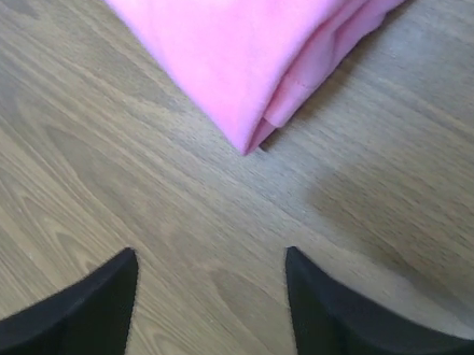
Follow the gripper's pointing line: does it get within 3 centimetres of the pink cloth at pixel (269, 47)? no
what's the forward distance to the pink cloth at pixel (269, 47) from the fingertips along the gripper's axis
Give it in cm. 6.3 centimetres
